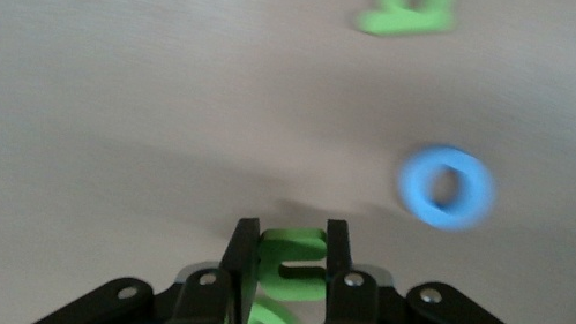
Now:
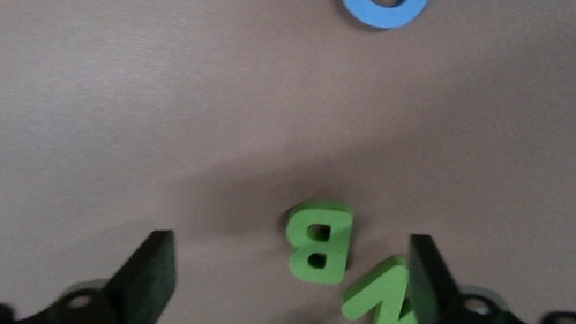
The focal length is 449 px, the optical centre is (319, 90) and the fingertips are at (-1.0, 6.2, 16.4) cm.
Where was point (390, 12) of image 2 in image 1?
[440, 213]
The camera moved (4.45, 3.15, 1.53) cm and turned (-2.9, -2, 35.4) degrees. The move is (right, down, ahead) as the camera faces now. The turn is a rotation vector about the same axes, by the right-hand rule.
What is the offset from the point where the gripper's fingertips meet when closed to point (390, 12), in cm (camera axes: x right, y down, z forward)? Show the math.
In image 1: (440, 213)
Lens distortion: small
With the camera's turn undone = (440, 213) rotated by (2.9, 2, -35.4) degrees = (498, 94)
Disparity in x = 498 - 390 = 108 px
Pixels from centre = 498 - 319 = 179 px
Depth = (focal length * move right - pixels from centre * move ahead) / disparity = (449 * 4.45 - 179 * 1.53) / 108 = (1998.05 - 273.87) / 108 = 1724.18 / 108 = 16.0 cm
Right of the camera = (x - centre x) * depth / focal length = (390 - 319) * 16.0 / 449 = 2.5 cm
Down from the camera = (y - centre y) * depth / focal length = (12 - 90) * 16.0 / 449 = -2.8 cm
Offset = (right, down, depth) - fingertips = (2.5, -2.8, 16.0) - (-1.0, 6.2, 16.4) = (3.5, -9.0, -0.4) cm
Between the fingers? no
